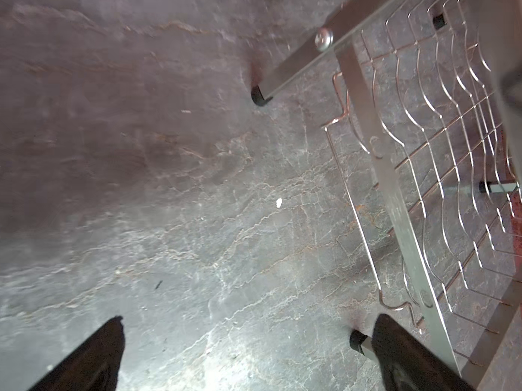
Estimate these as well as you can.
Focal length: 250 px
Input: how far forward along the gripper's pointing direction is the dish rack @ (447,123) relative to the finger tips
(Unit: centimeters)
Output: 27.6 cm.
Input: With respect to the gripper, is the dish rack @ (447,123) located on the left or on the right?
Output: Right.
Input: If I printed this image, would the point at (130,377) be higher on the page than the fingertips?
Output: No.
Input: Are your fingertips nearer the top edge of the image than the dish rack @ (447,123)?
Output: No.
